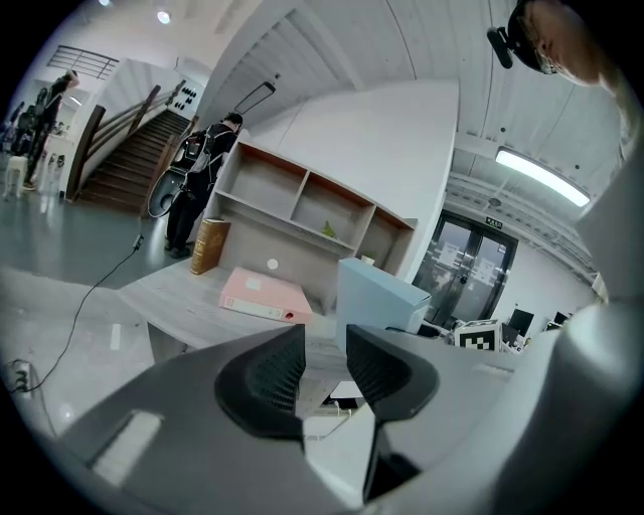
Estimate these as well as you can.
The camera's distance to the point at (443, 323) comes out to 254cm.
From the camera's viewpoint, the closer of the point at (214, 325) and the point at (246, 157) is the point at (214, 325).
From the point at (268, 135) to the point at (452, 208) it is 373cm.
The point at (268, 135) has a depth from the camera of 200cm.
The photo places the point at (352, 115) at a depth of 113cm.
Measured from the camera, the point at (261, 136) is 213cm away.
